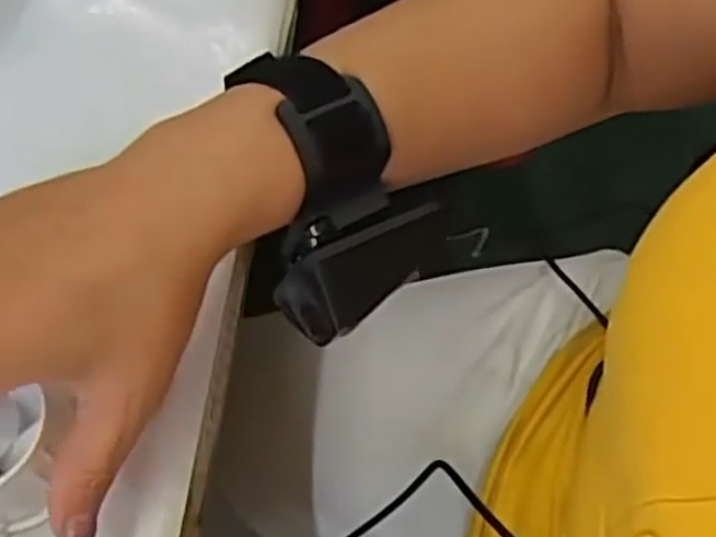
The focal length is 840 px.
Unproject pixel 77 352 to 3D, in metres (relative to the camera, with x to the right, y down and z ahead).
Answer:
(-0.085, 0.025, 0.252)

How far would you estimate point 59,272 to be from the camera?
0.25 m

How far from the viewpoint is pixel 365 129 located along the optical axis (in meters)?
0.29

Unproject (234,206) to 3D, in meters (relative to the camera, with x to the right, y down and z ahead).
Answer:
(-0.040, -0.020, 0.269)

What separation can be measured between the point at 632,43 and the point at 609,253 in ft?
0.74

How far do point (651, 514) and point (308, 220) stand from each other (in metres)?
0.14

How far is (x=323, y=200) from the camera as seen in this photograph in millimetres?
294

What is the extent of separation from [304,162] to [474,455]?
0.24 m

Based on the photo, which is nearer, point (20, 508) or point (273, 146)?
point (273, 146)

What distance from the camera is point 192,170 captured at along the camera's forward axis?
0.871 feet

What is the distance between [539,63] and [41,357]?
21.0cm

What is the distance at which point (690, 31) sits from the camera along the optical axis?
0.32 metres

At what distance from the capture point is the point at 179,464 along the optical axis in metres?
0.33

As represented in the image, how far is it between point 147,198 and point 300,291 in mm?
64

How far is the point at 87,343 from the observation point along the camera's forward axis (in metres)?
0.25

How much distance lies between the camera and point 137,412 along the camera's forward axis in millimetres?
269

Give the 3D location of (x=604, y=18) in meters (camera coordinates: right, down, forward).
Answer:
(0.094, -0.096, 0.322)

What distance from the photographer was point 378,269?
0.997 feet
